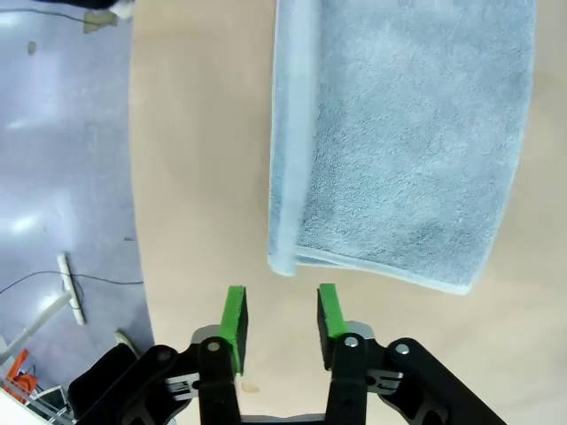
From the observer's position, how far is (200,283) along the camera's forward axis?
0.252 meters

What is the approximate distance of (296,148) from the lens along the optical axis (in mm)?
195

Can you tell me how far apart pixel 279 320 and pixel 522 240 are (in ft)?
0.666

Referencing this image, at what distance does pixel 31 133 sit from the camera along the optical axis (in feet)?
4.058

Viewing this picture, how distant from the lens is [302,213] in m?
0.213

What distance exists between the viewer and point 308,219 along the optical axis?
213mm

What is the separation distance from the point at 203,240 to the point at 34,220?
1818 millimetres

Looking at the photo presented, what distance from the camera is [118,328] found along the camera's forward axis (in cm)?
163.2

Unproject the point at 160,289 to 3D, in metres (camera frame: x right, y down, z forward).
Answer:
(-0.106, 0.063, 0.263)

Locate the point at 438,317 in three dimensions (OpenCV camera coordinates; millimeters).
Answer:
(125, 79, 228)

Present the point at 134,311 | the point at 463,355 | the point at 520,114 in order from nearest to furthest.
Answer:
the point at 520,114, the point at 463,355, the point at 134,311

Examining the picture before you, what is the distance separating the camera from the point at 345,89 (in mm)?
178

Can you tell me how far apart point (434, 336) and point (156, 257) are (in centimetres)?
24.1

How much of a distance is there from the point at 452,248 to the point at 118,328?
190.2 cm

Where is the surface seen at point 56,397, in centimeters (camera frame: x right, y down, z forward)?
(-203.0, 161.5, 203.4)

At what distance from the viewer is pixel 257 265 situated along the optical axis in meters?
0.236

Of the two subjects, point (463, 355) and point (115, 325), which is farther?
point (115, 325)

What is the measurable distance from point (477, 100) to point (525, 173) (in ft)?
0.213

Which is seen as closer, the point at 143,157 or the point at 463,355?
the point at 143,157

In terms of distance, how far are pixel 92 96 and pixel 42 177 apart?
0.572m

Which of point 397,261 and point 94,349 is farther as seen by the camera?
point 94,349

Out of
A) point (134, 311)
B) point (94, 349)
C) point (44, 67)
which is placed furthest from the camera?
point (94, 349)

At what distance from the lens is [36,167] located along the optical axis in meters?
1.307
